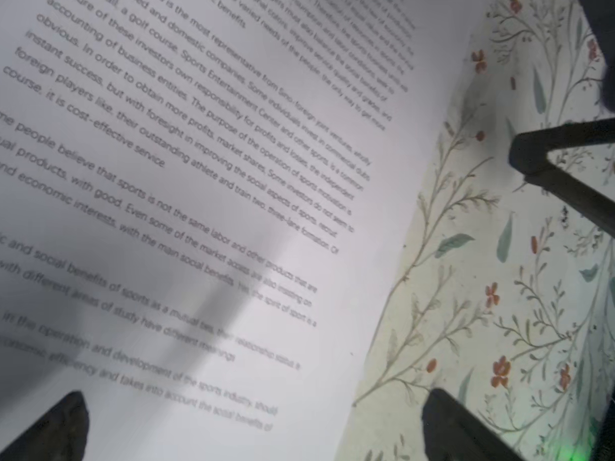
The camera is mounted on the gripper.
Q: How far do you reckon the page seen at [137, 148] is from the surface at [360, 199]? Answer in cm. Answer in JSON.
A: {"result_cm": 10.4}
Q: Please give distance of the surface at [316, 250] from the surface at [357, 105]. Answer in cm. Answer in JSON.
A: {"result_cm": 6.9}
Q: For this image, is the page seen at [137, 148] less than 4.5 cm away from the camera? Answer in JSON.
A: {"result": false}
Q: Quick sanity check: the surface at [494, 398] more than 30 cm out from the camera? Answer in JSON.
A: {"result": false}
